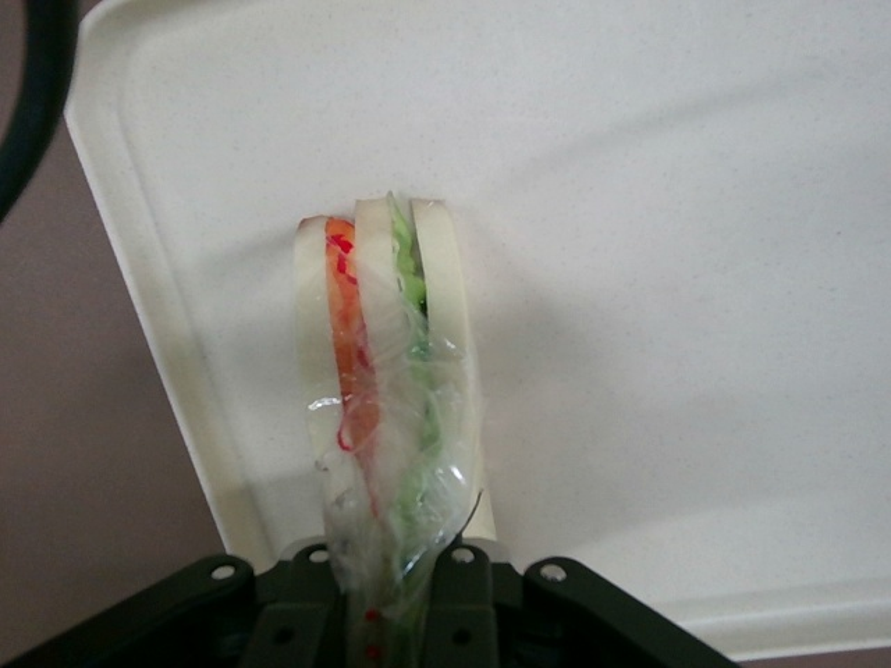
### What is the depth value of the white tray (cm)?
17.3

